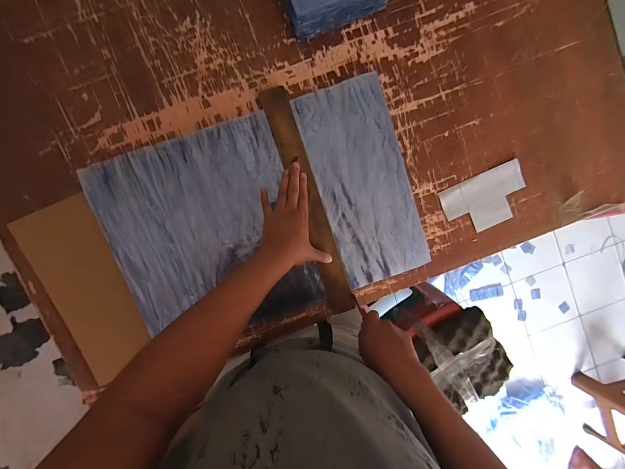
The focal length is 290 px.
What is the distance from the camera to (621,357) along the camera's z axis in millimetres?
1554

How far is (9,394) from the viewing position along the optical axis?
769mm

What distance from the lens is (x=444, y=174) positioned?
0.566 m

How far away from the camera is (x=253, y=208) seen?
0.542 m

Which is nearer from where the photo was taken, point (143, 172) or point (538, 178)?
point (143, 172)

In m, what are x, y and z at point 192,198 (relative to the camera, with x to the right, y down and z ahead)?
(-0.221, -0.066, 0.530)

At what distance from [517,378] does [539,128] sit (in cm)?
158.8

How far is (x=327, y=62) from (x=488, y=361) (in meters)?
0.940

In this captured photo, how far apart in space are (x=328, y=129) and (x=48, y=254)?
1.870ft

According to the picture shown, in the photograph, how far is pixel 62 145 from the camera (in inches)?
20.17

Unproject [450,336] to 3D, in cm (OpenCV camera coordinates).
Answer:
(42.6, 31.6, 88.9)

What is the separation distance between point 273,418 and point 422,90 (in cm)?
58.3

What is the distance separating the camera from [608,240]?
5.139 ft

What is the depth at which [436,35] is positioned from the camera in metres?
0.542

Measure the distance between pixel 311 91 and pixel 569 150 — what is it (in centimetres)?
53.3

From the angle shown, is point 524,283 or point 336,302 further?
point 524,283

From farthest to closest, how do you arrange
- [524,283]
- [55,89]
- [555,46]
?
[524,283] > [555,46] > [55,89]

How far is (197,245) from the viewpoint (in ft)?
1.769

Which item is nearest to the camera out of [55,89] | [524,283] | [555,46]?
[55,89]

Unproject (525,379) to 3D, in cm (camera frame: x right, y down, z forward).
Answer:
(117.5, 79.8, 158.9)

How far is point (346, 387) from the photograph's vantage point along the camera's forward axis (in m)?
0.334

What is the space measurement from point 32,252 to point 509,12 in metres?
0.996

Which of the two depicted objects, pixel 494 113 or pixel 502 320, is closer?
pixel 494 113
